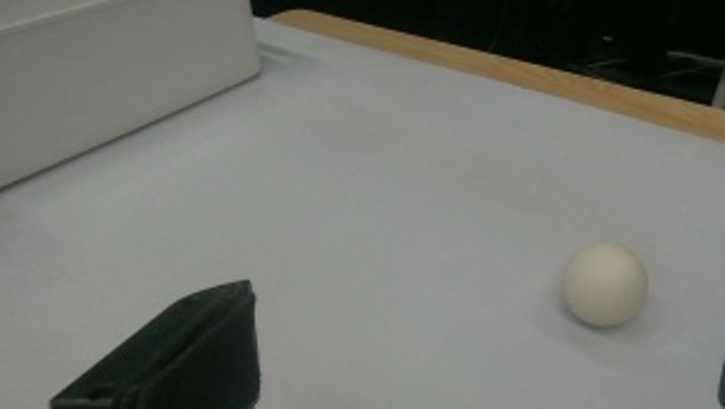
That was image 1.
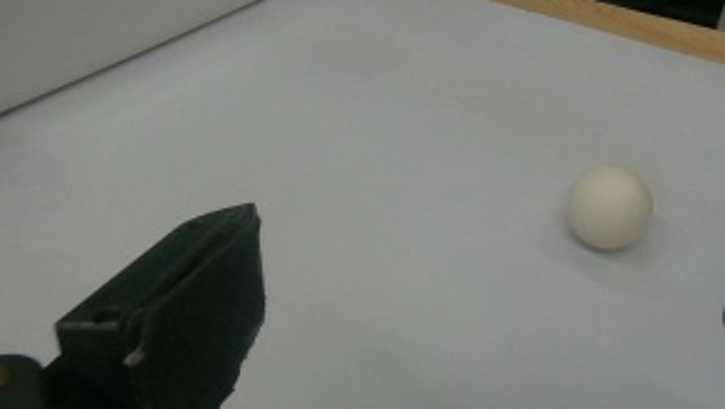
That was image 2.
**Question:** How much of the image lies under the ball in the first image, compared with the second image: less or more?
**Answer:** less

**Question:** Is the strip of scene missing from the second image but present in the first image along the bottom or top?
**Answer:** top

